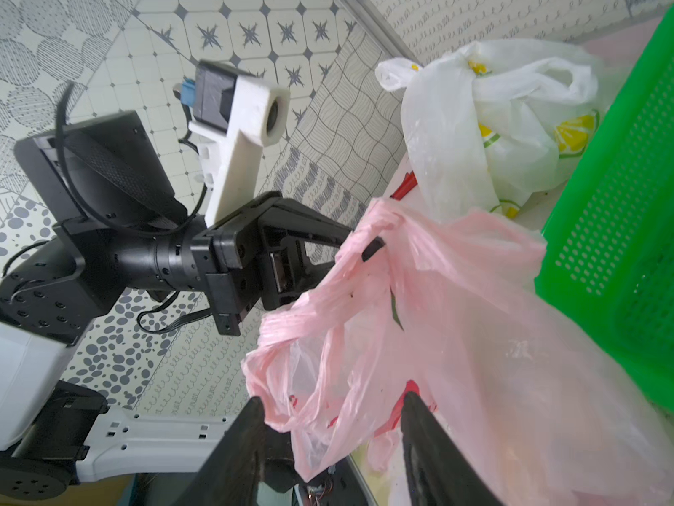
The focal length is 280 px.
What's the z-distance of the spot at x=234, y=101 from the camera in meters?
0.148
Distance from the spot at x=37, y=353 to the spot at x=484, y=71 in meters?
0.518
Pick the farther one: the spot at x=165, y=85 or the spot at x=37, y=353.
spot at x=165, y=85
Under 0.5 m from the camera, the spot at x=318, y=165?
no
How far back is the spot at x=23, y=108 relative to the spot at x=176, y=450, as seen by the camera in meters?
0.093
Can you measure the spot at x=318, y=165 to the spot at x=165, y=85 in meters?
0.336
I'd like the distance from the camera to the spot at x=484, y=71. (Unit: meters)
0.344
